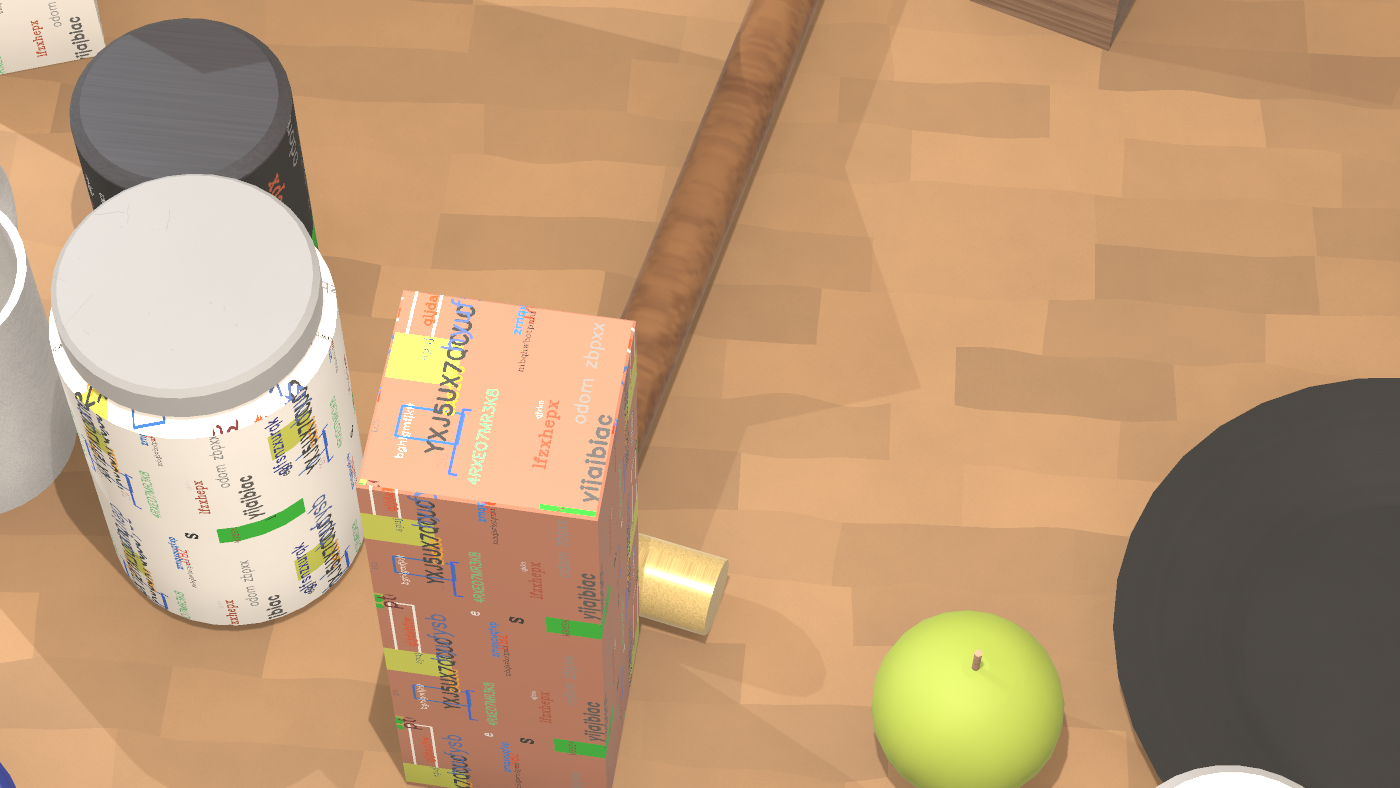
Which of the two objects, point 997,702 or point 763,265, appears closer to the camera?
point 997,702

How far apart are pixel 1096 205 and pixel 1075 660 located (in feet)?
0.619

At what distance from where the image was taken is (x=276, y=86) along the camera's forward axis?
101.4cm

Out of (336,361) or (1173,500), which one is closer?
(336,361)

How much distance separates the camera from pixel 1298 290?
110.9 cm

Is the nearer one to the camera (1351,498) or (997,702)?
(997,702)

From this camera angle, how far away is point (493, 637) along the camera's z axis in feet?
2.948

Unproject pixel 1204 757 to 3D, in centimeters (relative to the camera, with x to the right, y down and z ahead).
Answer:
(16.6, 12.0, 99.9)

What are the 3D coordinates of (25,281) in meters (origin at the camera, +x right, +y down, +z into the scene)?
(-0.219, -0.037, 0.984)

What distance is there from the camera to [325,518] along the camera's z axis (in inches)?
39.28

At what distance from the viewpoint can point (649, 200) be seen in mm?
1126

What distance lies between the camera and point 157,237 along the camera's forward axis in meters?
0.933

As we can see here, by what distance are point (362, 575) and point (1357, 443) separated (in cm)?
35.0

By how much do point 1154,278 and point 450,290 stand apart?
0.257m

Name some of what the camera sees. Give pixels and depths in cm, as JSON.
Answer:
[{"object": "box", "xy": [505, 540], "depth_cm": 84.5}]

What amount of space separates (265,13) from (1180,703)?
0.441 meters

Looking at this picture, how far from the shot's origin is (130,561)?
1.016 meters

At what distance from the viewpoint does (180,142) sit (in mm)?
1002
